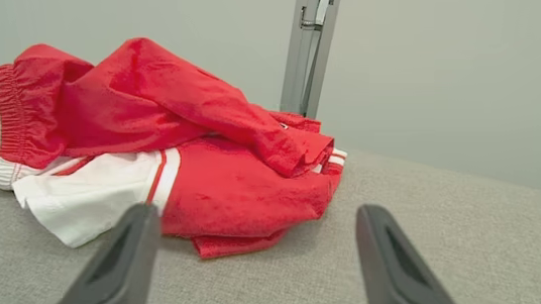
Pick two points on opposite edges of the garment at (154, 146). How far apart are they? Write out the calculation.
Actual size ≈ 27.7 cm
Edges: (2, 133), (344, 163)
Size in the image = sqrt((344 - 2)^2 + (163 - 133)^2) = 343 px
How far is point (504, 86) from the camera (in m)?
0.734
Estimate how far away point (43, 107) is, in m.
0.363
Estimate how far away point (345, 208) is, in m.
0.389
